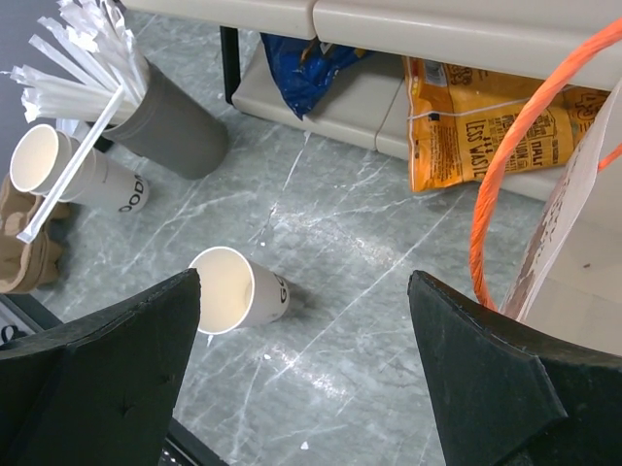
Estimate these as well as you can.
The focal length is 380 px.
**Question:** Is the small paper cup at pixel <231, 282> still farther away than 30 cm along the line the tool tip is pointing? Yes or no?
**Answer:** No

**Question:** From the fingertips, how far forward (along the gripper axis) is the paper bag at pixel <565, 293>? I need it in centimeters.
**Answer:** About 11.0 cm

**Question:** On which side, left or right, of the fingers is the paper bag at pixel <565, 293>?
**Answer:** Right

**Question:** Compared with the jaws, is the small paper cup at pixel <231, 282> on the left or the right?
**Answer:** Left

